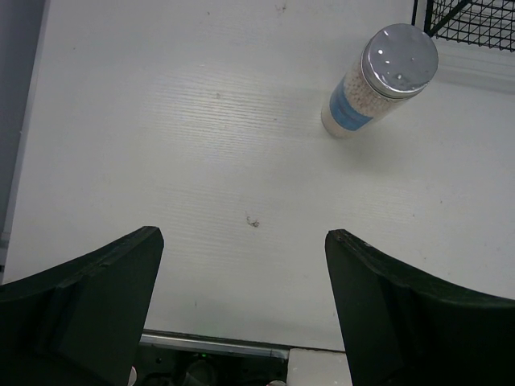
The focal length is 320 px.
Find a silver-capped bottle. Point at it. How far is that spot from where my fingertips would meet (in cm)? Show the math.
Where the fingertips would meet: at (242, 233), depth ≈ 14.9 cm
Silver-capped bottle: at (397, 63), depth ≈ 23.7 cm
Ahead = object depth − fingertip depth = 23.7 − 14.9 = 8.8 cm
Right of the fingertips ≈ 11.5 cm
Down from the fingertips ≈ -11.9 cm
Distance = √(ahead² + right² + down²) = √(8.8² + 11.5² + (-11.9)²) = 18.7 cm
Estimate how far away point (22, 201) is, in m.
0.37
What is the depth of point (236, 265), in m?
0.38
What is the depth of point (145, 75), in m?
0.38
